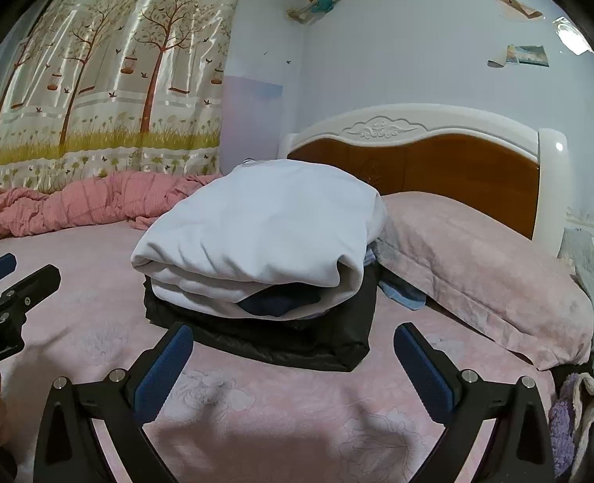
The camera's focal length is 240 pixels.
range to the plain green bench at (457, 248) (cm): Not visible.
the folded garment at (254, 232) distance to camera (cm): 19
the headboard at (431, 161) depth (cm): 69
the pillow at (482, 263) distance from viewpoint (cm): 31
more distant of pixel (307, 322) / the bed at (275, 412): pixel (307, 322)
